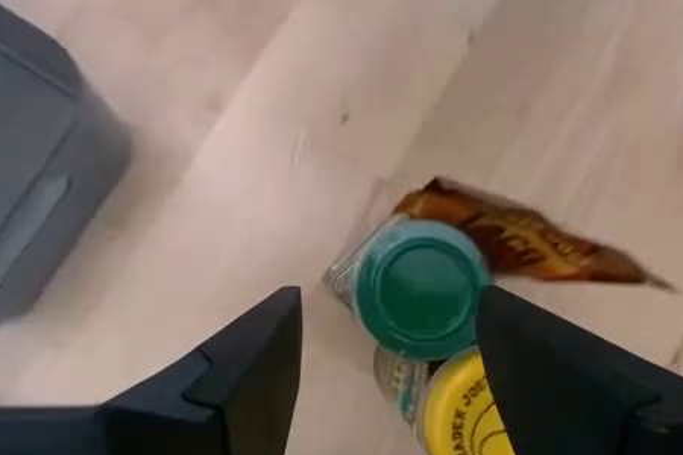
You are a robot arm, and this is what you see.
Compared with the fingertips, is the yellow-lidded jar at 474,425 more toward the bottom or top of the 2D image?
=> bottom
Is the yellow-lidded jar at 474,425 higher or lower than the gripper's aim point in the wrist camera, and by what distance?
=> 2.1 inches down
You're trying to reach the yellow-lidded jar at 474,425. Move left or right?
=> right
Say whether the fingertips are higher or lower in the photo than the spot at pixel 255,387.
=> higher
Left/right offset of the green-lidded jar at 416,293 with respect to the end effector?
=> 0.5 inches right
